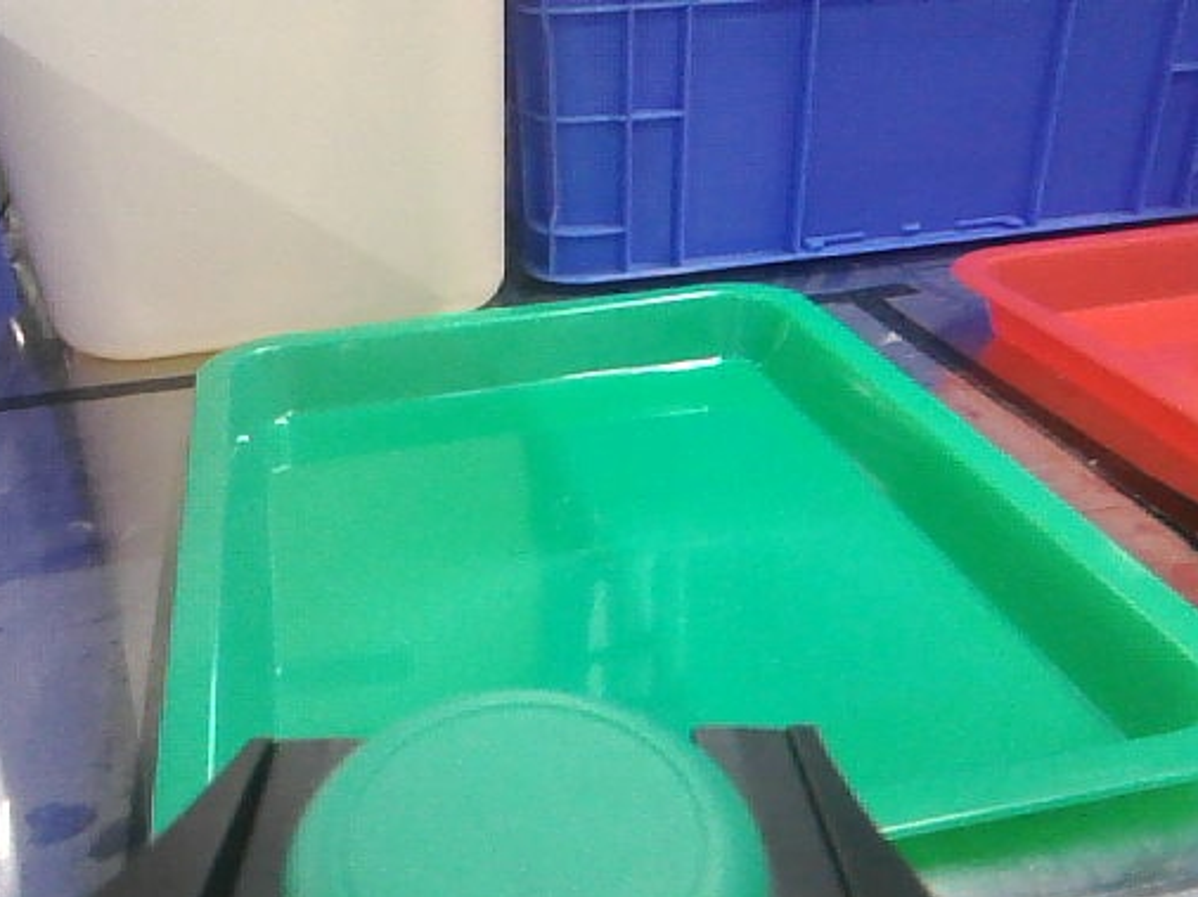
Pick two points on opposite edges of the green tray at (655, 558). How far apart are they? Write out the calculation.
Physical size ≈ 27.1 cm
Opposite edges: (181, 554), (1137, 563)
Apparent size = √((1137 - 181)² + (563 - 554)²) = 956 px
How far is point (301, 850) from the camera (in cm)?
8.8
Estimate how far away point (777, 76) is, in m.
0.576
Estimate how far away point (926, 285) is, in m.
0.599
